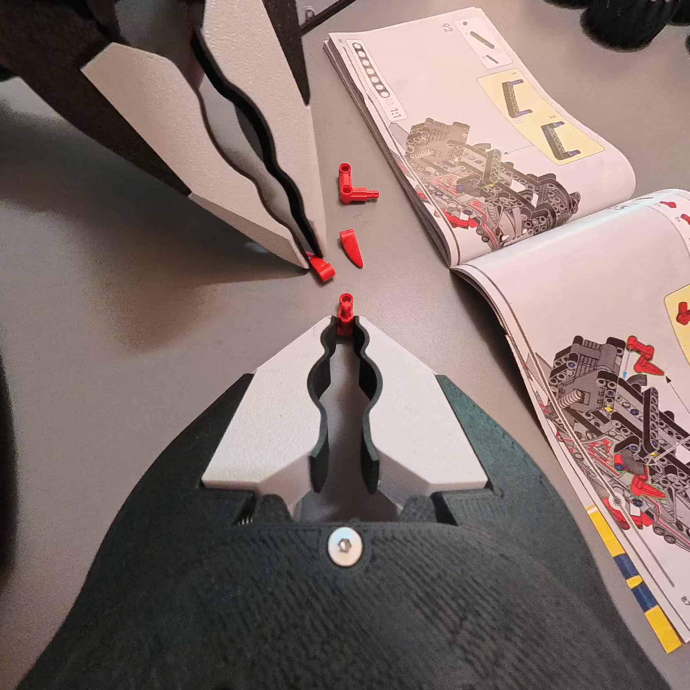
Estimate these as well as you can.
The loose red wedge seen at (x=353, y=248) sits 16.2 centimeters from the camera.
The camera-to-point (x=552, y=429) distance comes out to 14.1 centimeters.
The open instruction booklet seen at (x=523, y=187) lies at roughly 17.1 centimeters from the camera.
